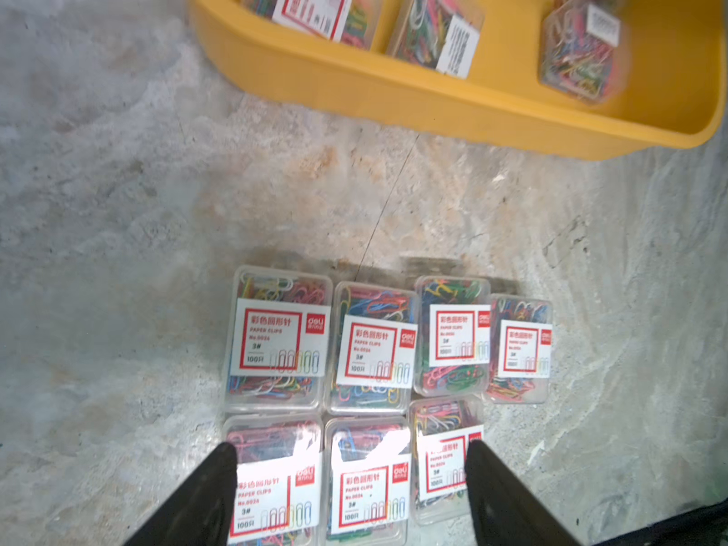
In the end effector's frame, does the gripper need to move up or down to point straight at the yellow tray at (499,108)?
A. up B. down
A. up
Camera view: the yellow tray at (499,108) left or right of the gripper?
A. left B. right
B. right
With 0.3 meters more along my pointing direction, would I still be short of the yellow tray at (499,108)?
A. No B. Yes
A. No
